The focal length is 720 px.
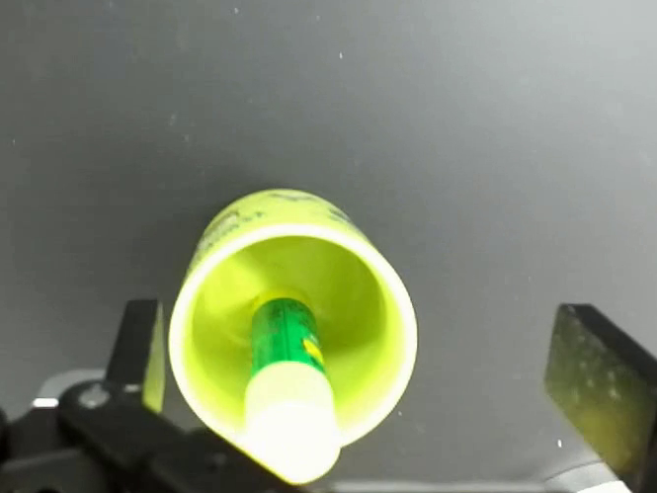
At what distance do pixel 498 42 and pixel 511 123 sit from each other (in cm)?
3.6

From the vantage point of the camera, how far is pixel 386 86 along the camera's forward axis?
33.5 centimetres

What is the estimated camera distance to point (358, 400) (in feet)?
0.908

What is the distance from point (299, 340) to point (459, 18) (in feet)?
0.532

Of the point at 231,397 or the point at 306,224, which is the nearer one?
the point at 306,224

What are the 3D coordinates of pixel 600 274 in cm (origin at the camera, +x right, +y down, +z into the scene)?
(12.6, 1.3, 36.5)

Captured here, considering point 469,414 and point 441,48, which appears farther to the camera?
point 469,414

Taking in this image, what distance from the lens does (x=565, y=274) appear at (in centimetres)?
36.3

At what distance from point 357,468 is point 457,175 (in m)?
0.156

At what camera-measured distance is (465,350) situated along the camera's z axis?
36.6cm

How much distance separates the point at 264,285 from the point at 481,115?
125 millimetres

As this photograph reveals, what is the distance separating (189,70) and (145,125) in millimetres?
32

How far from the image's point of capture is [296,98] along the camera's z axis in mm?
331

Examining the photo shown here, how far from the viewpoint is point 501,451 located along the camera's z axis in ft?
1.248

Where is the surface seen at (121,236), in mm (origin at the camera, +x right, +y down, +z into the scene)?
(-99, -5, 336)

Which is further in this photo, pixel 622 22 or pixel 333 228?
pixel 622 22

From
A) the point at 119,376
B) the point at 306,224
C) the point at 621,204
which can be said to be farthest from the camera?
the point at 621,204

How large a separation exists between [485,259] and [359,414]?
4.79 inches

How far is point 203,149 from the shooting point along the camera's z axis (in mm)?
332

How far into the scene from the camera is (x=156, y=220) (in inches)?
13.24

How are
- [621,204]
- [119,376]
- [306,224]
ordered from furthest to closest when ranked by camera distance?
[621,204]
[306,224]
[119,376]

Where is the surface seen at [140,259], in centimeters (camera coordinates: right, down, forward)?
(-9.0, 0.6, 33.9)

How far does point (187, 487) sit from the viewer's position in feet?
0.280
